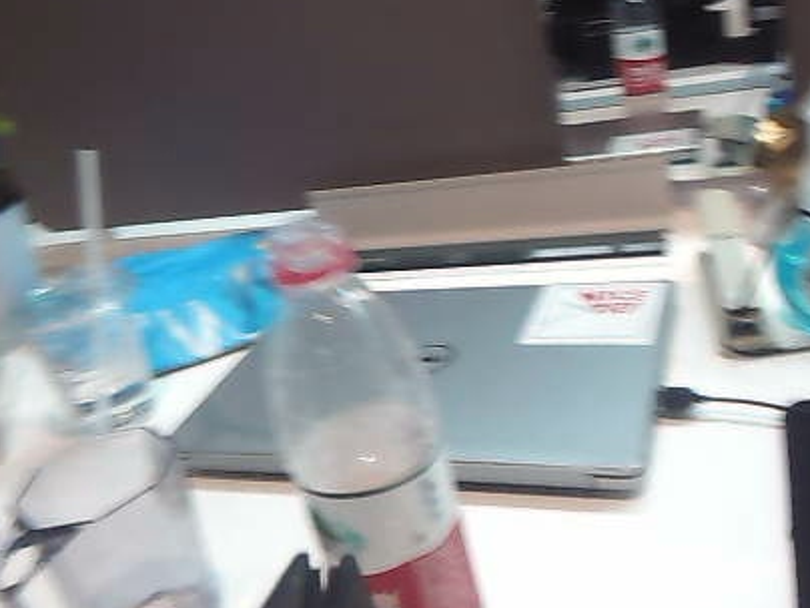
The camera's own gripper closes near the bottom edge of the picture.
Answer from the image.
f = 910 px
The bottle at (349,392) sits 268 millimetres from the gripper's fingertips.
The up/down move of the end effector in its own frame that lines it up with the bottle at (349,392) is 160 millimetres down.
